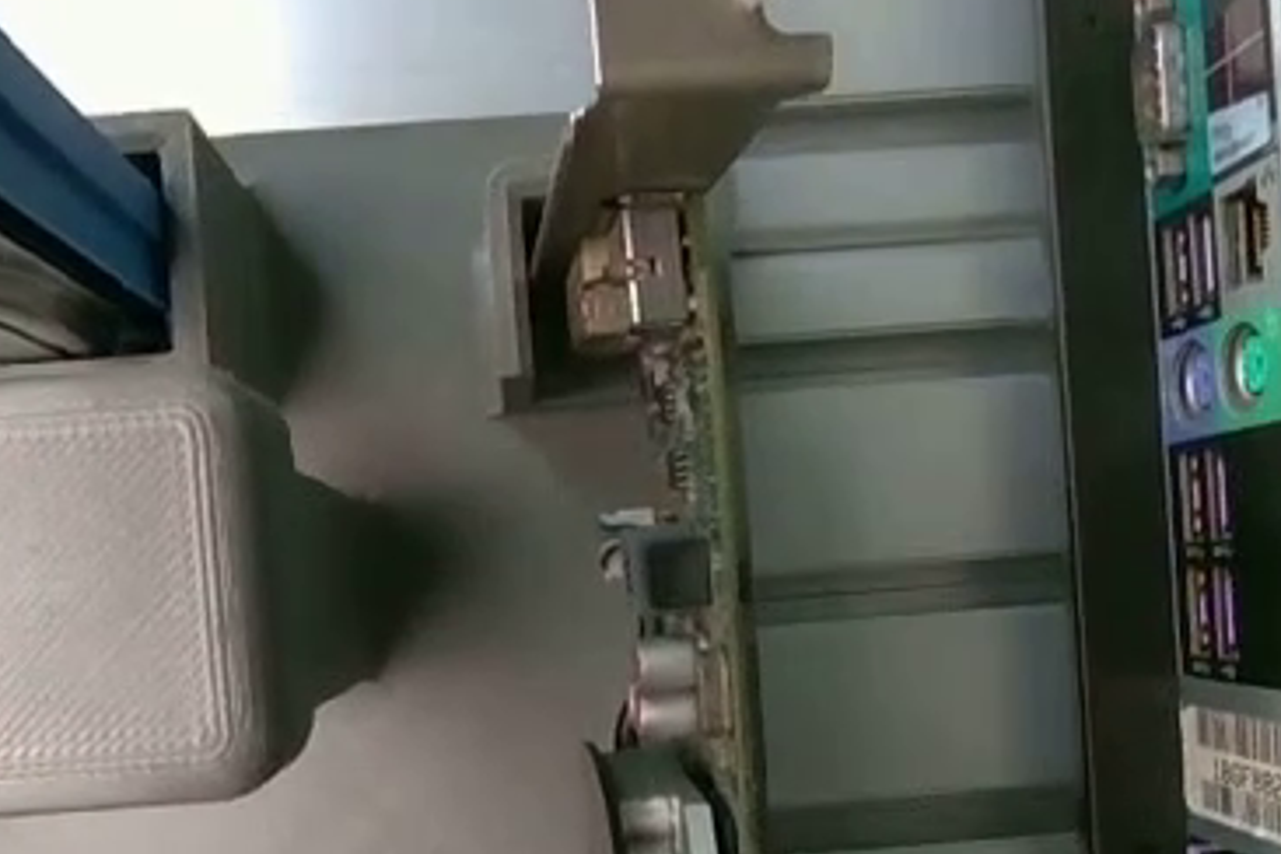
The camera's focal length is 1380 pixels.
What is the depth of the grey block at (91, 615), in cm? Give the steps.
True span ≈ 2.8 cm
Edge pixels: (70, 373), (108, 805)
Apparent span = sqrt((108 - 70)^2 + (805 - 373)^2) = 434 px
Depth = focal length * true span / apparent span = 1380 * 2.8 / 434 = 8.9 cm
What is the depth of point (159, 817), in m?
0.229
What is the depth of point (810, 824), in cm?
23.7
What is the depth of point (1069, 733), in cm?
23.6
